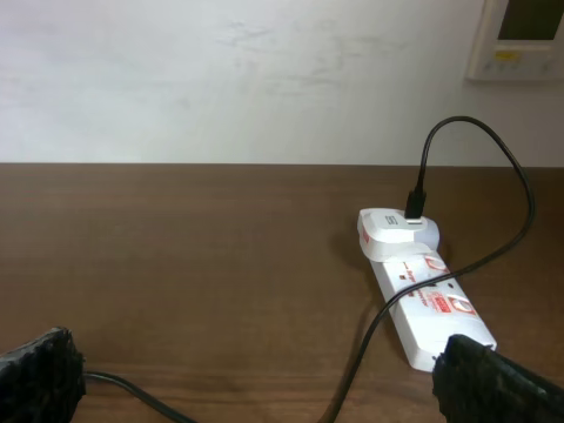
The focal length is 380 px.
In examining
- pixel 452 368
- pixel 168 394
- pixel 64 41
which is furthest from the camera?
pixel 64 41

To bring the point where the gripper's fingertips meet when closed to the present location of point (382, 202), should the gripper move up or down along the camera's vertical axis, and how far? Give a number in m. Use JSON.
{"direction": "up", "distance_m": 0.047}

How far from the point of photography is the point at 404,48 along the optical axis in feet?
1.821

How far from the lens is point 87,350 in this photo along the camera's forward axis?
0.291 metres

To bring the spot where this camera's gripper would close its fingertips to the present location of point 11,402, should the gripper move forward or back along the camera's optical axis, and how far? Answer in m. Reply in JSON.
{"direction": "back", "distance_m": 0.026}

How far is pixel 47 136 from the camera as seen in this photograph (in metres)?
0.578

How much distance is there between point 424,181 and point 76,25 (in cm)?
55.2

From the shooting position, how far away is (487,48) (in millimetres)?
550

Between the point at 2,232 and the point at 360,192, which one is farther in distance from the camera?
the point at 360,192

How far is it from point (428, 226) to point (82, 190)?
0.448 meters

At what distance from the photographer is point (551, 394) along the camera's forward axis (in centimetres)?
6.5

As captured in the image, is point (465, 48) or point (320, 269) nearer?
point (320, 269)

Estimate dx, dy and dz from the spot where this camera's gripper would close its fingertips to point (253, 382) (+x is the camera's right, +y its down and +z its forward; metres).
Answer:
(-0.016, 0.090, 0.182)

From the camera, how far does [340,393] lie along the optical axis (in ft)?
0.897

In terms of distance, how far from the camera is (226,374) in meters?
0.281

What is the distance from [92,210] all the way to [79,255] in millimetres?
98

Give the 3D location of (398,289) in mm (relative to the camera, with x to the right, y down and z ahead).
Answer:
(100, 67, 334)

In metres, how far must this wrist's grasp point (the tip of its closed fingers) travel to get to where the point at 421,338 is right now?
0.229

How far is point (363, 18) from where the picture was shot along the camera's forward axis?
1.744ft

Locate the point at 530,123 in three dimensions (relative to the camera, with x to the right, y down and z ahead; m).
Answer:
(0.397, -0.140, 0.627)

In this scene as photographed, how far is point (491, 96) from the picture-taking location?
0.600m

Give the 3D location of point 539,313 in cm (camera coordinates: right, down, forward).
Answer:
(23.2, 9.2, 35.5)

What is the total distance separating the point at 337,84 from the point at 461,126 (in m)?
0.215

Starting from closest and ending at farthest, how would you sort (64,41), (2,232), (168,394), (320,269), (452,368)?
(452,368) < (168,394) < (320,269) < (2,232) < (64,41)

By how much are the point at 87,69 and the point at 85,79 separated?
0.015m

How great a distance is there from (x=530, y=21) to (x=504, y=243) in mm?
320
